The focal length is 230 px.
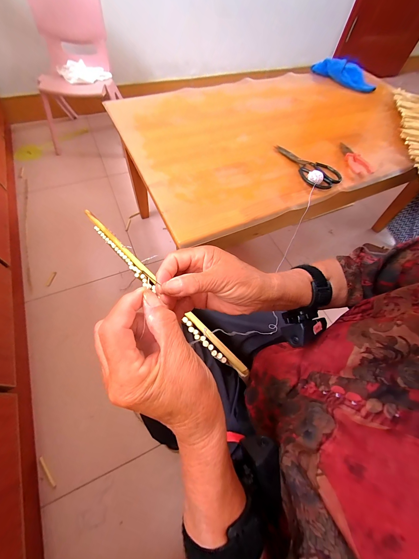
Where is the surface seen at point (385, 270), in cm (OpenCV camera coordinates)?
(21.6, -1.1, 27.9)

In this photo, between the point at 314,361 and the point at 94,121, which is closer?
the point at 314,361

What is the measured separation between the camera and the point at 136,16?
1.162m

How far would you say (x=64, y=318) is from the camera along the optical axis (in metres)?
0.808

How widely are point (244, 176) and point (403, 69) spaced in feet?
6.431

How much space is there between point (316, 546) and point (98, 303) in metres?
0.865

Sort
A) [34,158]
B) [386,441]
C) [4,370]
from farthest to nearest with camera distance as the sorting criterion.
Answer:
[34,158] > [4,370] > [386,441]

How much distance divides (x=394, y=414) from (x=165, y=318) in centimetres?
18.8

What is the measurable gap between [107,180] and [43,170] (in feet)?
1.043

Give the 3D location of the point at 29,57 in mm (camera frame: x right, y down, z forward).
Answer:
(-816, -1004, 1029)

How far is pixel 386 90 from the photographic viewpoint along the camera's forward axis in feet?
2.501

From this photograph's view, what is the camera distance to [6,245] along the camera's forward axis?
72.9 cm

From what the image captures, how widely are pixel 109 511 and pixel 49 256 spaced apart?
0.820m

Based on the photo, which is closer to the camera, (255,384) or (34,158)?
(255,384)

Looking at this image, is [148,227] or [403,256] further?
[148,227]

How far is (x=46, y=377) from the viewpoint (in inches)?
28.10

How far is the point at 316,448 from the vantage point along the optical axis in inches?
8.07

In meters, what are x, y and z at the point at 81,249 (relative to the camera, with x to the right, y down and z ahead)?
(-0.493, -0.115, 0.876)

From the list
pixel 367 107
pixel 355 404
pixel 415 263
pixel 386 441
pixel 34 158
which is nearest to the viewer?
pixel 386 441

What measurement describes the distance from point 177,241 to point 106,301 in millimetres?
558

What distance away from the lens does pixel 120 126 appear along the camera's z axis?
0.611 metres

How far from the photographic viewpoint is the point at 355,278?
0.301 meters

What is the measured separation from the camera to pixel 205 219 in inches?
18.92
